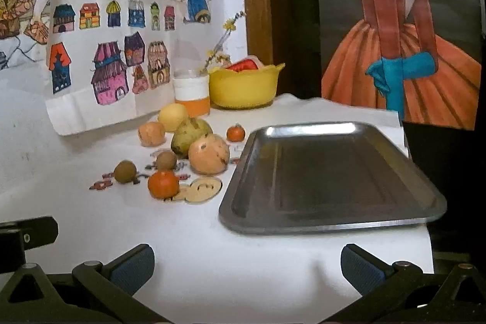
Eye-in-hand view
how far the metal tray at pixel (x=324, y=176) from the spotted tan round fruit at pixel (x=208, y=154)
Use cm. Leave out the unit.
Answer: 13.6
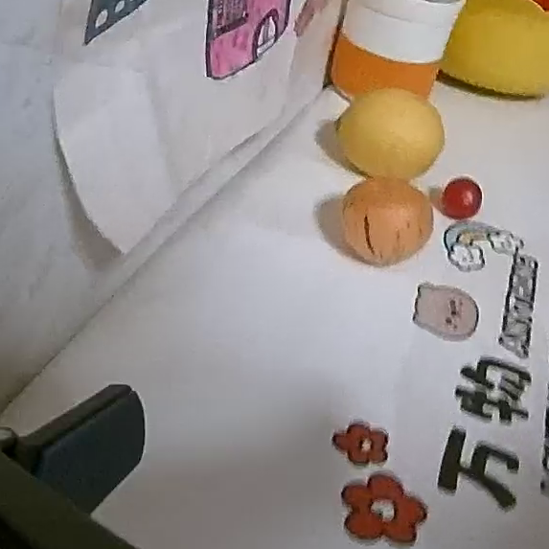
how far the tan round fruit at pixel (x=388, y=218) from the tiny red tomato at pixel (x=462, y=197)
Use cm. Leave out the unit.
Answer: 8.6
